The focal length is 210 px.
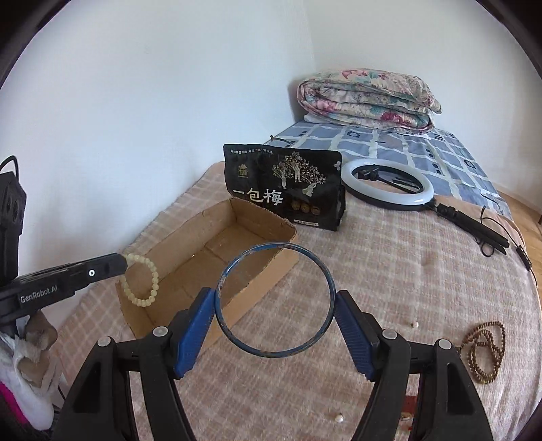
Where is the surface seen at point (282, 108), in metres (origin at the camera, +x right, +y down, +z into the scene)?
(0.050, -0.638, 0.906)

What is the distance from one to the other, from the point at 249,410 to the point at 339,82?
116.5 centimetres

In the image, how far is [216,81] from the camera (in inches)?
20.51

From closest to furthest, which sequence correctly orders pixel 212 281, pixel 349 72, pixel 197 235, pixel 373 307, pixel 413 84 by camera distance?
pixel 373 307, pixel 212 281, pixel 197 235, pixel 413 84, pixel 349 72

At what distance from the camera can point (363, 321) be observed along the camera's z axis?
0.257 ft

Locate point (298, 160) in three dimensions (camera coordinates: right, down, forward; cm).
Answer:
(4.2, -12.1, 32.0)

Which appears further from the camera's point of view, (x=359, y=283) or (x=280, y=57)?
(x=280, y=57)

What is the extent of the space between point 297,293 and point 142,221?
0.424 metres

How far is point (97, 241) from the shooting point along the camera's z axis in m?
0.353

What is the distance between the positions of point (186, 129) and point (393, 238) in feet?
1.904

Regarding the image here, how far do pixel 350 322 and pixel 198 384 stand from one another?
234mm

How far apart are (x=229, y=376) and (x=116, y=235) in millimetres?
411

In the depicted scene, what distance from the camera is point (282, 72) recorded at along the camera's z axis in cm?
80.9

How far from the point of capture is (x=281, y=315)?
268mm

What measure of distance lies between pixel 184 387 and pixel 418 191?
23.83 inches

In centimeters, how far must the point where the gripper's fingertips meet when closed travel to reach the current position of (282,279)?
18.4

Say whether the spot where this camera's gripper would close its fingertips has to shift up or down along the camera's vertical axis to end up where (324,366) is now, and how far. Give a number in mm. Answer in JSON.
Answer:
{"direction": "down", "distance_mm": 118}

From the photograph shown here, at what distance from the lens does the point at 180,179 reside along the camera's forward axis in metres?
0.539

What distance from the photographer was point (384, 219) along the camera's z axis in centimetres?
37.3

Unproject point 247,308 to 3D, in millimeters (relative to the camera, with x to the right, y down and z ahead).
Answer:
(-34, 99, 269)

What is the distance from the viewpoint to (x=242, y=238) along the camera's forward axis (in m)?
0.377

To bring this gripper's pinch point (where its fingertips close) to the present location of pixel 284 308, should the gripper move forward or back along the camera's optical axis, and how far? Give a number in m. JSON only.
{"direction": "forward", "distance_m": 0.146}

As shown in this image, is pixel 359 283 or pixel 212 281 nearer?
pixel 359 283

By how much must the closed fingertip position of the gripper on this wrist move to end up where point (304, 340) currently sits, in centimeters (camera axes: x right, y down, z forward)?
(3.9, 9.4, 10.7)

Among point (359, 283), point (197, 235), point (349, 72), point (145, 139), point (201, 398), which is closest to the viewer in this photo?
point (201, 398)

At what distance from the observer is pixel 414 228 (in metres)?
0.343

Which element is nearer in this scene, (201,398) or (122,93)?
(201,398)
